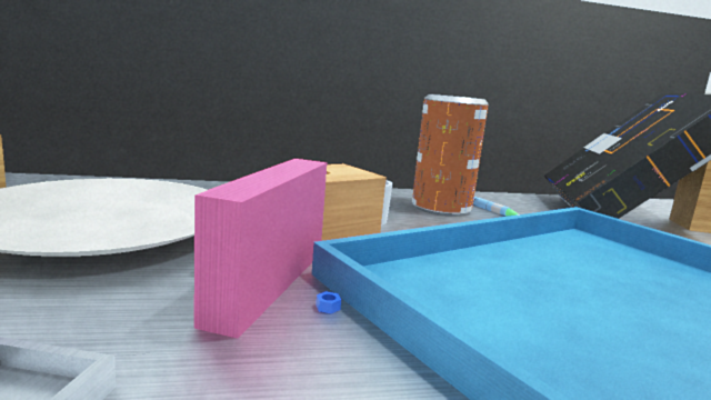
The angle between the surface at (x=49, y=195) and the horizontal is 23 degrees.
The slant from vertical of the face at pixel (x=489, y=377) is 0 degrees.
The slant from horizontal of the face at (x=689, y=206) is 90 degrees.
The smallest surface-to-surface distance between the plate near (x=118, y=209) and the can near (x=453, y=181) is 8 inches.
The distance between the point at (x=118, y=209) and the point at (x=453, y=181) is 12 inches.
